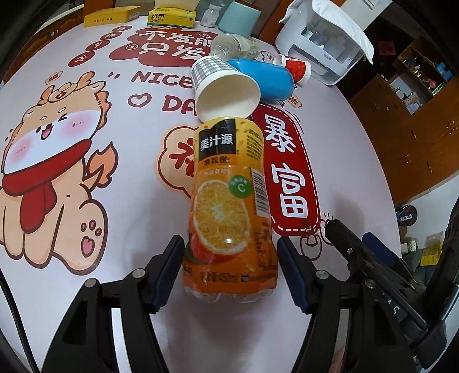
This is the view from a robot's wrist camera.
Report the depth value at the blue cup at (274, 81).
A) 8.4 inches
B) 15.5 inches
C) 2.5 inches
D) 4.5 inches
A

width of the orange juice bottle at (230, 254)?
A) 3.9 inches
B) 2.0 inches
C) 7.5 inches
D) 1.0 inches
B

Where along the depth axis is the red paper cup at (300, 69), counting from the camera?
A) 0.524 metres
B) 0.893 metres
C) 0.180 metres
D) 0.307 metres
D

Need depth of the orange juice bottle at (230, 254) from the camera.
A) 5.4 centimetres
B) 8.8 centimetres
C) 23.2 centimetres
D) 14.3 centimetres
B

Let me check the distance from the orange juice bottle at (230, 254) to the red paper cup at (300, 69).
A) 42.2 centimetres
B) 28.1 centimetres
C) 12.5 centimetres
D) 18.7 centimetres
A

